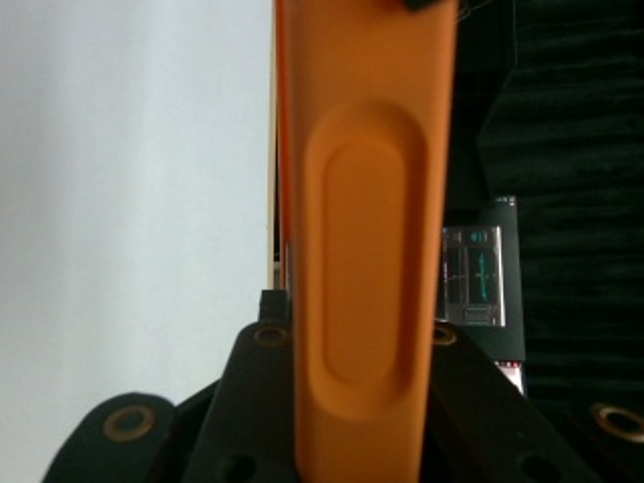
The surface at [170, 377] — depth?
around 0.27 meters
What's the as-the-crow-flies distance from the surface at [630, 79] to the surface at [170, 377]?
around 2.37 meters
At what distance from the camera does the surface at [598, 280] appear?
around 1.93 meters
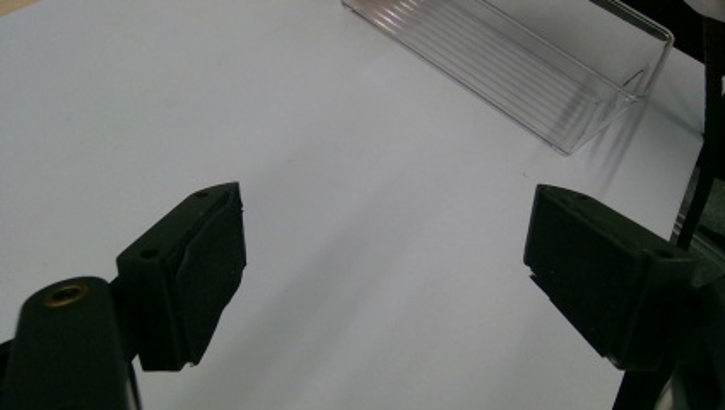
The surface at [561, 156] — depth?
around 0.31 meters
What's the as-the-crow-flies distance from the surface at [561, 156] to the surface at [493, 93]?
around 0.08 meters
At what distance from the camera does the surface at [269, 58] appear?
around 0.30 meters
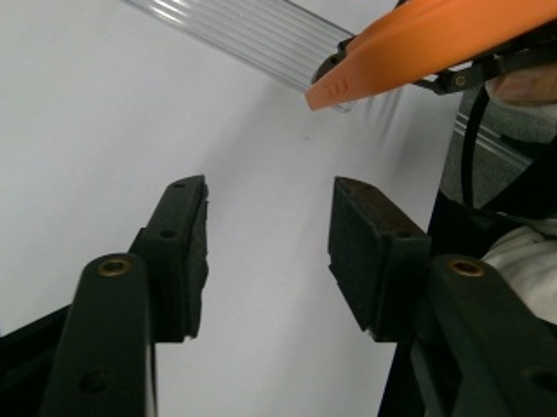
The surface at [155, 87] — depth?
around 0.30 meters
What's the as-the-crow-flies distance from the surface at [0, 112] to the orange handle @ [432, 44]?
around 0.29 meters
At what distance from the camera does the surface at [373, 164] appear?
around 0.33 meters
